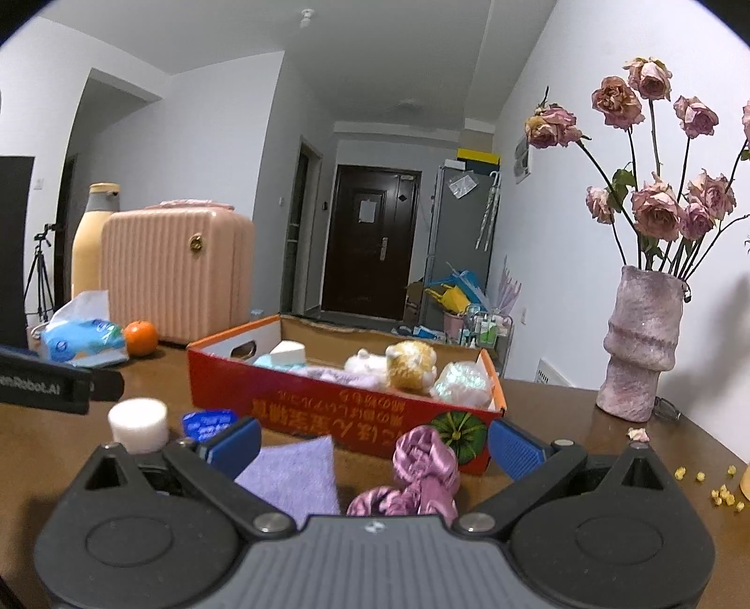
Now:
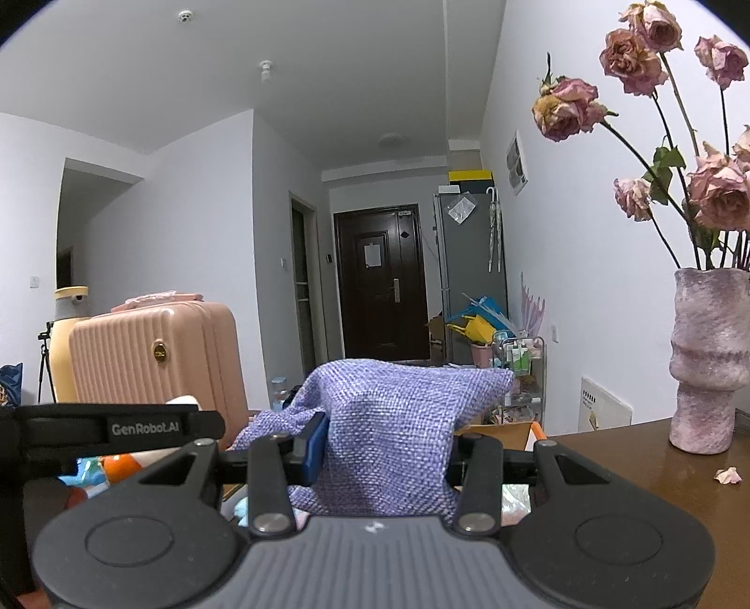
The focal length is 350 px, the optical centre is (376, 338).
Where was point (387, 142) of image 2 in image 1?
[406, 107]
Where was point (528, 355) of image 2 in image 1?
[495, 330]
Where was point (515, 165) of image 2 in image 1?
[522, 157]
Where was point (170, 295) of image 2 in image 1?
[207, 202]
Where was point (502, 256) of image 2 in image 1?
[491, 237]
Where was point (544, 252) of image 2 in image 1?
[530, 241]
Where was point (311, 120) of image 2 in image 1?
[338, 72]
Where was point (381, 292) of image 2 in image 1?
[368, 248]
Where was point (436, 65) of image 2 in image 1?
[471, 48]
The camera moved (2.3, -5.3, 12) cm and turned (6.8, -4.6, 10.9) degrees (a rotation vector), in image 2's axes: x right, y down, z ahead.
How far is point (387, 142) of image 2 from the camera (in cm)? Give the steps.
Same point in image 1: (406, 107)
Lens distortion: too large to triangulate
Depth by eye ~ 358.2 cm
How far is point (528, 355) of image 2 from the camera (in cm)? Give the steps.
Same point in image 1: (495, 330)
Lens distortion: too large to triangulate
Depth by eye ~ 173.0 cm
